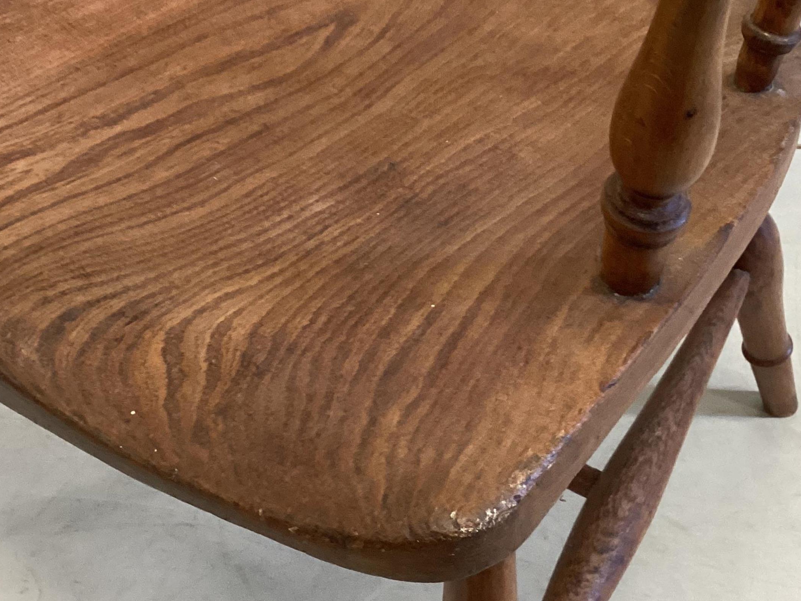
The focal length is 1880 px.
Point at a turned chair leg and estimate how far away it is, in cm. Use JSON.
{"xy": [768, 321], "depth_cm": 149.4}
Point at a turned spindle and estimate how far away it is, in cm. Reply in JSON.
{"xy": [674, 88], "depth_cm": 82.7}
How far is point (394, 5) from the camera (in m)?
1.214
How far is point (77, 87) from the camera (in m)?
1.128
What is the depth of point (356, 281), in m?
0.980
